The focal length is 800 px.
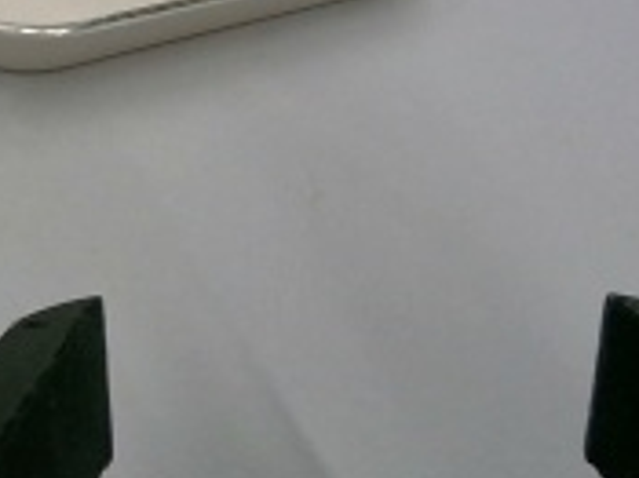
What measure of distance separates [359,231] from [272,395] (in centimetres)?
4.6

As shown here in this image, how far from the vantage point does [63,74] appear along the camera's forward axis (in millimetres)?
174

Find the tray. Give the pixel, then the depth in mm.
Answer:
(129,31), 167 mm

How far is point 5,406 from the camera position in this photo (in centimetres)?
6.8

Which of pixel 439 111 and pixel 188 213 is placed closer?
pixel 188 213

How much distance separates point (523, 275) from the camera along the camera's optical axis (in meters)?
0.188

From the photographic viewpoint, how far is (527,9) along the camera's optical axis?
24.7 cm

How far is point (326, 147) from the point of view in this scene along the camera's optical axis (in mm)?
189

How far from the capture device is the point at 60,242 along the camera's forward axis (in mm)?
151

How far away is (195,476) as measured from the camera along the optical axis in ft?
0.444

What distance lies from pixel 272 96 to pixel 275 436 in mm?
85

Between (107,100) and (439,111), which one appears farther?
(439,111)

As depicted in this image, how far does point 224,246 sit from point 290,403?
3.6cm

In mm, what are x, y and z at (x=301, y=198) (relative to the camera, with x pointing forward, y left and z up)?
(178, 4, 9)

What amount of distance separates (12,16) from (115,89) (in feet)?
0.089

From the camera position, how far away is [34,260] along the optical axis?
5.80 inches

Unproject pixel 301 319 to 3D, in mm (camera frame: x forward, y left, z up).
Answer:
(161, 4, -16)

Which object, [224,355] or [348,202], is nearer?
[224,355]
